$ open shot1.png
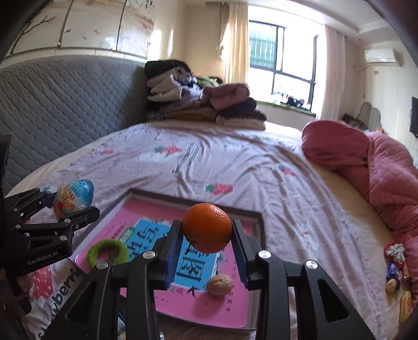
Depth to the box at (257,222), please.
Along the camera's viewing axis, the box at (257,222) is 307 mm out.
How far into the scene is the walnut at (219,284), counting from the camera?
Seen from the camera, the walnut at (219,284) lies at a depth of 176 mm.
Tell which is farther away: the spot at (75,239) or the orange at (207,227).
Ranking the spot at (75,239) and the orange at (207,227) by depth, the farther comes out as the spot at (75,239).
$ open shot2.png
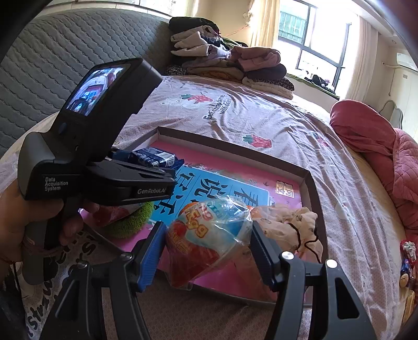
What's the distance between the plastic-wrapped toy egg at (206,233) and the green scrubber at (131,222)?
The direct distance between the plastic-wrapped toy egg at (206,233) and the green scrubber at (131,222) works out to 92 mm.
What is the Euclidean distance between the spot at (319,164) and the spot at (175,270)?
Measured point to point, the spot at (319,164) and the spot at (175,270) are 395 mm apart.
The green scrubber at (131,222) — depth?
The picture puts the green scrubber at (131,222) at a depth of 150 mm.
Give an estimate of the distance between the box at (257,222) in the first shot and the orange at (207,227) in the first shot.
A string stretched from the box at (257,222) in the first shot to the orange at (207,227) in the first shot would measure 232 mm.
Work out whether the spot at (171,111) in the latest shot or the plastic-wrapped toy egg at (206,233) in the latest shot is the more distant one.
Comparing the plastic-wrapped toy egg at (206,233) in the latest shot and the spot at (171,111) in the latest shot, the more distant object is the spot at (171,111) in the latest shot.
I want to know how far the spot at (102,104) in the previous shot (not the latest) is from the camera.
Along the camera's viewing axis, the spot at (102,104) in the previous shot (not the latest) is 768 mm out.
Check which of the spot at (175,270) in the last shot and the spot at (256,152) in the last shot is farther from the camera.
Checking the spot at (175,270) in the last shot against the spot at (256,152) in the last shot, the farther from the camera turns out to be the spot at (256,152) in the last shot.
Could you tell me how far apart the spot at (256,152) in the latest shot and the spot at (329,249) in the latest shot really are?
The actual distance between the spot at (256,152) in the latest shot and the spot at (329,249) in the latest shot is close to 202 mm.
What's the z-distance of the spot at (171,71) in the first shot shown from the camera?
The distance from the camera to the spot at (171,71) in the first shot shown is 1112 mm.
